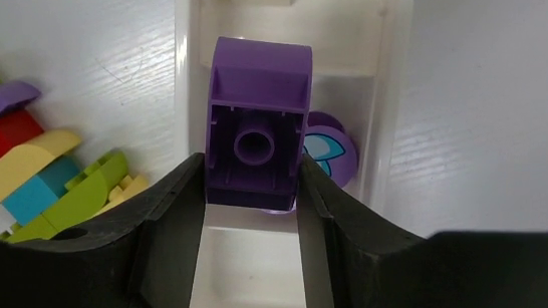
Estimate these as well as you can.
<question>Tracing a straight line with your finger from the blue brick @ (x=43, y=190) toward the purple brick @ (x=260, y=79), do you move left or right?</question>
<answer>Right.</answer>
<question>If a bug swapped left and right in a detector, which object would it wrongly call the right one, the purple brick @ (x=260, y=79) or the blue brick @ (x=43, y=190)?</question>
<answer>The blue brick.</answer>
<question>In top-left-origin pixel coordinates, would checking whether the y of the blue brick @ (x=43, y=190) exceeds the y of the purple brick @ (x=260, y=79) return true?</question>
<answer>Yes.</answer>
